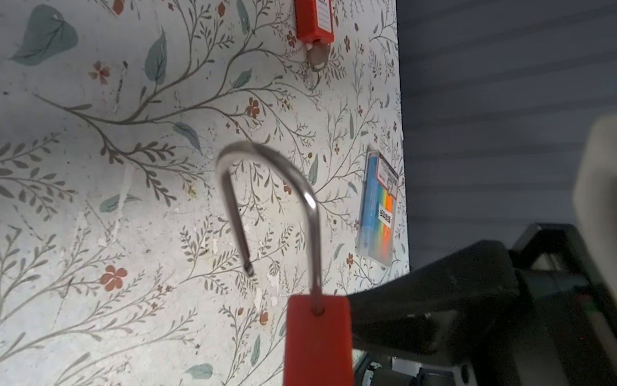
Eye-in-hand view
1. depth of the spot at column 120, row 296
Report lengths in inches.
7.0
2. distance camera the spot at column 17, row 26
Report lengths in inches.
5.7
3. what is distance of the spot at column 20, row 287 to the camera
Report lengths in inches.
5.5
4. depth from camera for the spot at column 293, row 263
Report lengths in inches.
13.1
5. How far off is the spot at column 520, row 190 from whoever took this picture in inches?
24.3
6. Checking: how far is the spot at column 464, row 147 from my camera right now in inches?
25.6
